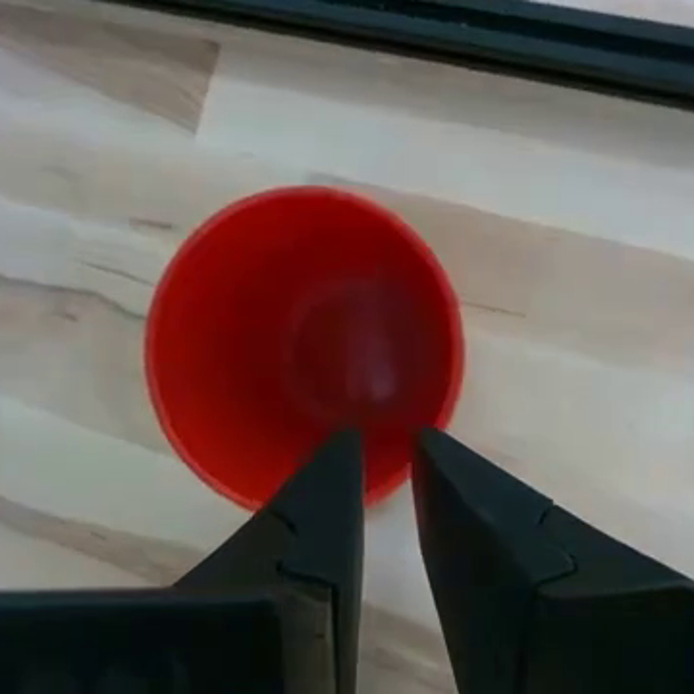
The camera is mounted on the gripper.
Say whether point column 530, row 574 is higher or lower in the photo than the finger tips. Lower.
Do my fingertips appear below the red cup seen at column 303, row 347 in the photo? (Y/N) Y.
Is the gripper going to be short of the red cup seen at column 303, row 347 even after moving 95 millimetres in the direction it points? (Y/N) Y.
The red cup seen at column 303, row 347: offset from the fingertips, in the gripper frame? 0.026 metres to the left, 0.033 metres down, 0.139 metres forward.
